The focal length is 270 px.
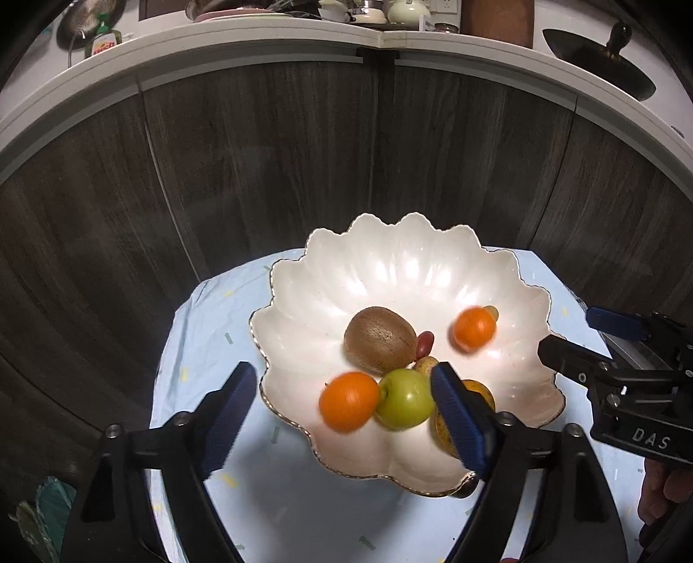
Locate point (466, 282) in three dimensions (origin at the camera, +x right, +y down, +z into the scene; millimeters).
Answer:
(144, -14, 290)

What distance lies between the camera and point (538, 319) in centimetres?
21.8

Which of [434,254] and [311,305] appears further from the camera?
[434,254]

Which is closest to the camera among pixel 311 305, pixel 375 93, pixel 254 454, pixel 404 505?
pixel 404 505

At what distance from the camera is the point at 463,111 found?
0.346 meters

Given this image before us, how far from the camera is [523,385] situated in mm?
195

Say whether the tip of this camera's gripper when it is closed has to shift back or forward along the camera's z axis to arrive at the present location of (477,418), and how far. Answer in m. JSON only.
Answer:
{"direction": "back", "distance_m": 0.059}

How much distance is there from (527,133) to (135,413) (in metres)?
0.900

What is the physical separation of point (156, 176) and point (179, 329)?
0.200 metres

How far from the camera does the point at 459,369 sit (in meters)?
0.236

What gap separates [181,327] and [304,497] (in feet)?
0.713

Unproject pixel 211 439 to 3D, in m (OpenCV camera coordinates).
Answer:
(-0.040, 0.044, 0.066)

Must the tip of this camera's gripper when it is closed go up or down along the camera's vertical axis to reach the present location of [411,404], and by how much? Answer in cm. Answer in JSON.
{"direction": "down", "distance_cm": 4.3}

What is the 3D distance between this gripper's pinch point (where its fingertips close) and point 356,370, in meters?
0.113

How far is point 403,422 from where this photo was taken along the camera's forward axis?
17.3 centimetres

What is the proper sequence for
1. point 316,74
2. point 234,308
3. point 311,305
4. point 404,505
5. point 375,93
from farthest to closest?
point 375,93
point 316,74
point 234,308
point 311,305
point 404,505

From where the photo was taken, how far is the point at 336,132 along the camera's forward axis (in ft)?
1.432

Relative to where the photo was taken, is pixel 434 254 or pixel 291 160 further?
pixel 291 160

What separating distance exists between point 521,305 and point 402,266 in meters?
0.146

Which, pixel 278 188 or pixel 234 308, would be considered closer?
pixel 234 308

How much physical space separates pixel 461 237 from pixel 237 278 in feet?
0.920

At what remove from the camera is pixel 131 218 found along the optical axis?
25.8cm

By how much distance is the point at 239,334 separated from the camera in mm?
263

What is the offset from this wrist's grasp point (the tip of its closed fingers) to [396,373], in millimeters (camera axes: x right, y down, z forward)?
(41, 26, 66)

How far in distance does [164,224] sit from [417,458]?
402mm

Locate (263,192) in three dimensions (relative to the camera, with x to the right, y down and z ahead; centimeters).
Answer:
(-13.2, -16.9, 40.6)

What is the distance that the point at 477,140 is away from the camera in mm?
364
